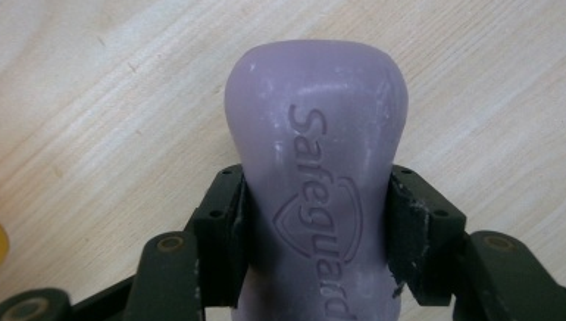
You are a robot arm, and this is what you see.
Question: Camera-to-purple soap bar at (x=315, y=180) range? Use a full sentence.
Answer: The camera is 75 mm from the purple soap bar at (x=315, y=180).

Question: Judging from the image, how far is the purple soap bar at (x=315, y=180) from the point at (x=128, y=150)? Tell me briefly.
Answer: Around 95 mm.

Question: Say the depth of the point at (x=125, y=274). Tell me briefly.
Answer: Roughly 145 mm.

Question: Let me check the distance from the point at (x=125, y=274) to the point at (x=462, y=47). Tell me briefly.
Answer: About 182 mm apart.

